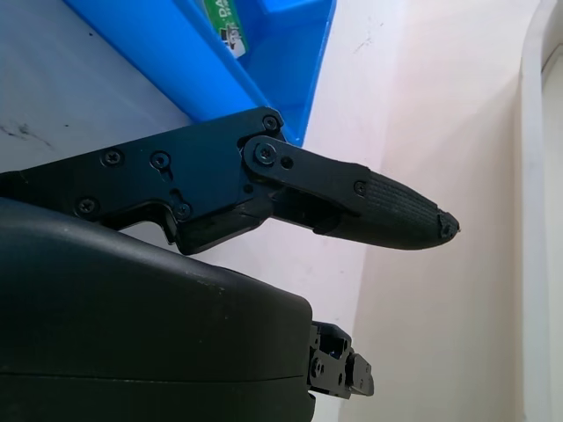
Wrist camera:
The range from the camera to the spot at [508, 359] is 19.8 inches.
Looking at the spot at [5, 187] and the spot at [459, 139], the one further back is the spot at [459, 139].
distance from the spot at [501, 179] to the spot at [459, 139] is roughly 4.2 inches
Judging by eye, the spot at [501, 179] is 23.9 inches from the camera.
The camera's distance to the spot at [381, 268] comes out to 23.6 inches.
